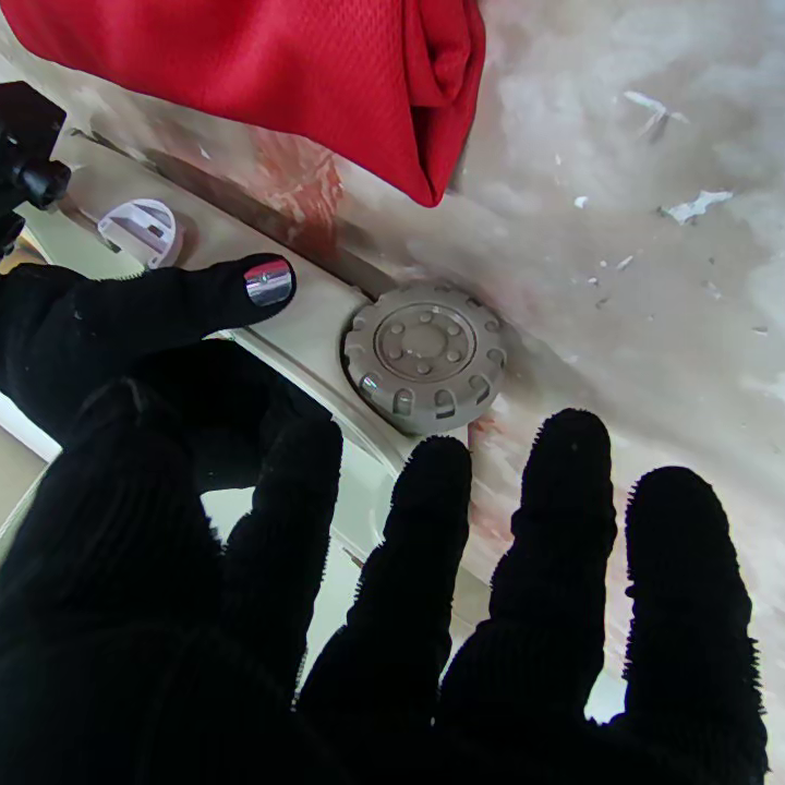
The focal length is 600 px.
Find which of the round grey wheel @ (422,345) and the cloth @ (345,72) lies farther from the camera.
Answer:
The round grey wheel.
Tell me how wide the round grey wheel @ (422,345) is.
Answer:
0.05 m.
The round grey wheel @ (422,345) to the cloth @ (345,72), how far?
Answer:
0.09 m.
